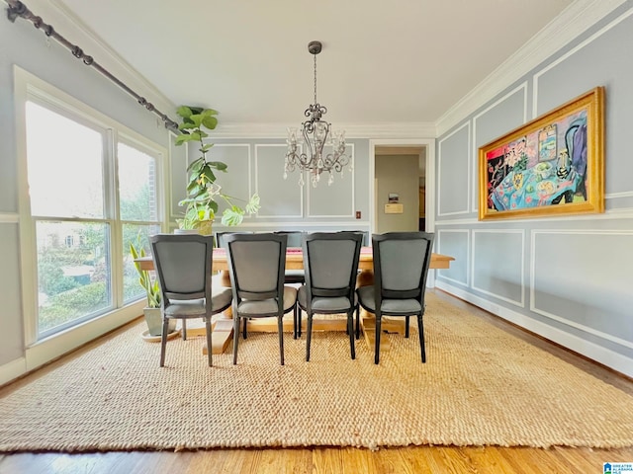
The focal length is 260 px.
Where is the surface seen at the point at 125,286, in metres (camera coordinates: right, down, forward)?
(-2.00, 0.52, 2.74)

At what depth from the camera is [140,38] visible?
83.7 inches

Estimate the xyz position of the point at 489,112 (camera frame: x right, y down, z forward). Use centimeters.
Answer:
(189, -137, 288)

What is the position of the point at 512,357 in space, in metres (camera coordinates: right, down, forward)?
(1.41, 0.87, 1.89)

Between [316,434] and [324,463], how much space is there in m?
0.13

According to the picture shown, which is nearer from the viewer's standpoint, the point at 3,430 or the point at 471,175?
the point at 3,430

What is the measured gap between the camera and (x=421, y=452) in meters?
1.12

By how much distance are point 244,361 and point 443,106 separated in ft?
12.3

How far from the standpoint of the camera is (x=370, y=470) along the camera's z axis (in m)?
1.03

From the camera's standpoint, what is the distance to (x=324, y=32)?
2059 millimetres

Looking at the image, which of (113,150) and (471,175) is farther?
(471,175)

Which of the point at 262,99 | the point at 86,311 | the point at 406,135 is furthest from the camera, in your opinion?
the point at 406,135

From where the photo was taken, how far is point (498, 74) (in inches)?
104

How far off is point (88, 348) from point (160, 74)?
2.61m

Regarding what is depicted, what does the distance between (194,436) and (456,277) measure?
3.44m

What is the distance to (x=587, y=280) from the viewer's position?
1.86m

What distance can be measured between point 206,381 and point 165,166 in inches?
113

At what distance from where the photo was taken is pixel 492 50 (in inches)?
92.0

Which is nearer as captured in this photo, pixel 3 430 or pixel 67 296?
pixel 3 430

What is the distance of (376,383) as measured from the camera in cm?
159

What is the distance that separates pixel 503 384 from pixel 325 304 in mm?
1161

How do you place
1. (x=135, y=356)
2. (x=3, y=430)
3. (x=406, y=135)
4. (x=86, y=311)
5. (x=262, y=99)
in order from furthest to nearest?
1. (x=406, y=135)
2. (x=262, y=99)
3. (x=86, y=311)
4. (x=135, y=356)
5. (x=3, y=430)

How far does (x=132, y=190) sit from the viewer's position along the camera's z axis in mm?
2875
